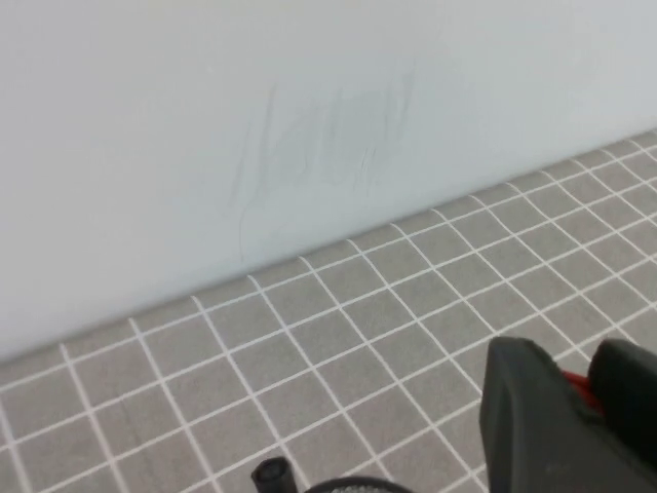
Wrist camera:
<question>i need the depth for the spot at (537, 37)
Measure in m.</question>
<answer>0.516</answer>
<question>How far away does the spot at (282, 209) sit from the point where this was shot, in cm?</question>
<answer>48.9</answer>
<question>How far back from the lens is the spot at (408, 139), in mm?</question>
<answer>513</answer>
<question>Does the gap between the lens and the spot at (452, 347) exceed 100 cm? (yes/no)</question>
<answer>no</answer>
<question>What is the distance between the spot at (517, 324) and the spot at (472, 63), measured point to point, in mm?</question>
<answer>210</answer>
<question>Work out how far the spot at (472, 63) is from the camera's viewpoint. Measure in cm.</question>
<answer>49.5</answer>
